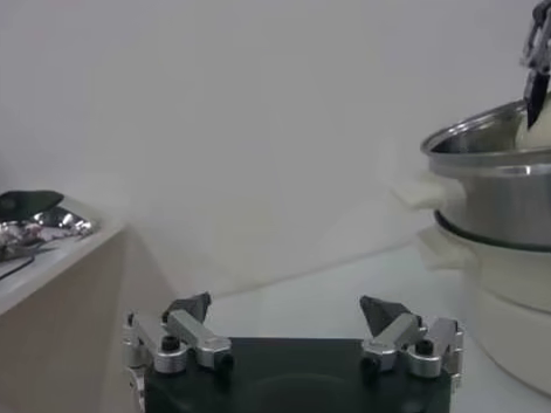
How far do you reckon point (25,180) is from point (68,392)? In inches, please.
18.6 in
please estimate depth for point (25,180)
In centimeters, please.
70.9 cm
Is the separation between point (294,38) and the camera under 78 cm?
Yes
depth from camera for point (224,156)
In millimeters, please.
676 mm
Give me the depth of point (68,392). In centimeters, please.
83.4 cm
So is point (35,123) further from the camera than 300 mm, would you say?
Yes
